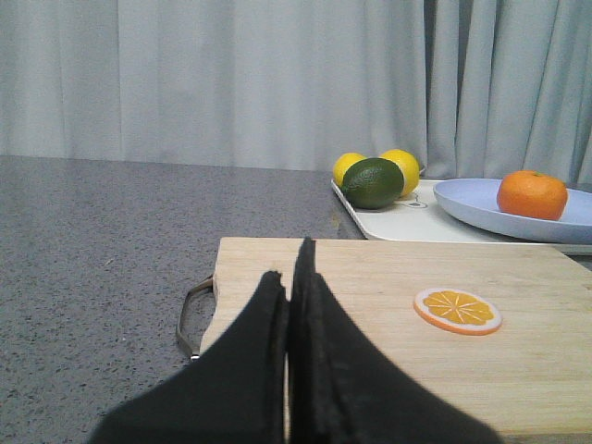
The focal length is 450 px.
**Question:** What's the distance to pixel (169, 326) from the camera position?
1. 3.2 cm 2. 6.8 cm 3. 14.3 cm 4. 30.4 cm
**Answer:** 4.

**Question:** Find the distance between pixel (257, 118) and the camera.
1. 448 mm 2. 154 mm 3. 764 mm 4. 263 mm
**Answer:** 3.

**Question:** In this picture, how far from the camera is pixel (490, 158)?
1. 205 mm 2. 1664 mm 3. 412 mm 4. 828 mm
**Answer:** 4.

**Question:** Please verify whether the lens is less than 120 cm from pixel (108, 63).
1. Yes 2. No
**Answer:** 1.

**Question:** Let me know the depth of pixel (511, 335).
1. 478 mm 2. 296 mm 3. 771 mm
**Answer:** 2.

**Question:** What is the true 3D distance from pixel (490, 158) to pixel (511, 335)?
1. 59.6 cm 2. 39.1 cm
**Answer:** 1.

